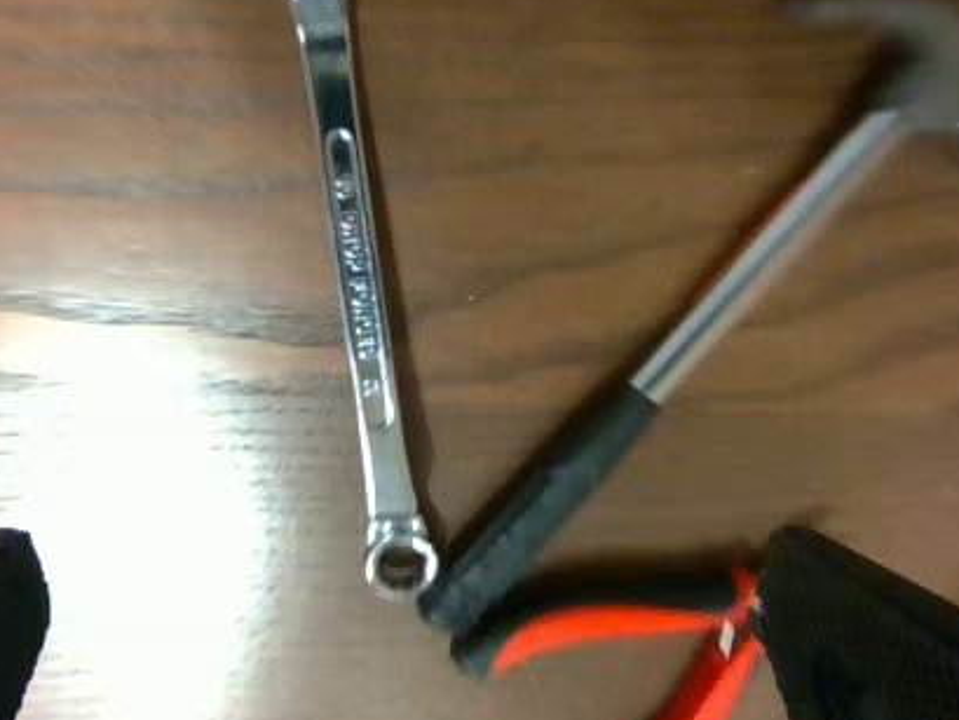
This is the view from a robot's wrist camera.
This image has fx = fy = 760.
(1) If you cut the photo in half but wanted to keep the metal shaft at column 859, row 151, which half would you keep, right or left?
Solution: right
(2) Relative to the metal shaft, does the gripper go away from or toward it when sliding slightly right in the camera's view?
Solution: toward
